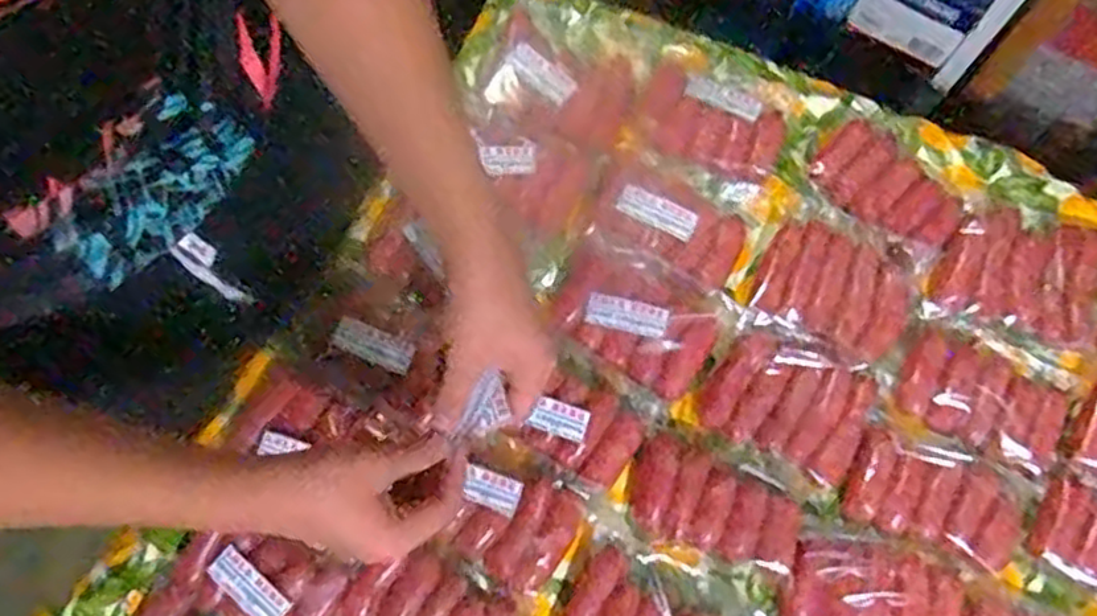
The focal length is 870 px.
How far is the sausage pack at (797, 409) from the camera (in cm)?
71.9
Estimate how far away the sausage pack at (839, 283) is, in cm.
74.5
